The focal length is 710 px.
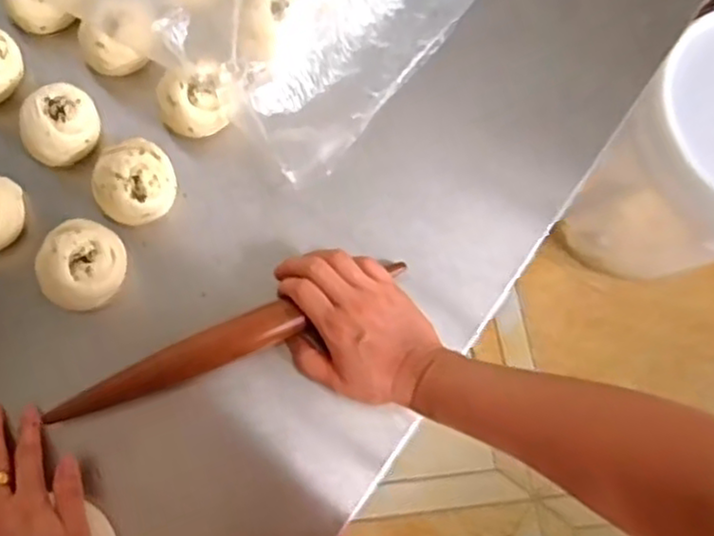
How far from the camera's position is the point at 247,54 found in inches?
22.65

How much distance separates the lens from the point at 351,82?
2.065ft

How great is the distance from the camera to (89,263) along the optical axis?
0.526 metres

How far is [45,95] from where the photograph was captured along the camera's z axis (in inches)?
21.37

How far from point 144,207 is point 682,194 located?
0.817 m

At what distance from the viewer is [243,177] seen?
624mm

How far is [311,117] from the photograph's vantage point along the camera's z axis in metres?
0.607

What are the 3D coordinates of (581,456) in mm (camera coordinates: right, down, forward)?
(125, 108, 461)

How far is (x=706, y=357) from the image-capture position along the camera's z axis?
149.8 centimetres

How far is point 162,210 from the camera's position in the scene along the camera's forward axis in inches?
22.19

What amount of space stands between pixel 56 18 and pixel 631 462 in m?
0.542

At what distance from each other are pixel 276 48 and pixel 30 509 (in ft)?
1.338

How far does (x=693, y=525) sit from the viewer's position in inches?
16.27

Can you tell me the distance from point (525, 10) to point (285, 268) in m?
0.350

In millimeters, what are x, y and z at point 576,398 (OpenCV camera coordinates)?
(124, 75, 466)

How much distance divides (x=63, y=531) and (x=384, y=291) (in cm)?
29.3

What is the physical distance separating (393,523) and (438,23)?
0.912 metres

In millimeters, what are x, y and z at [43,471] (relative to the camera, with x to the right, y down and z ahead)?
(-235, 150, 511)
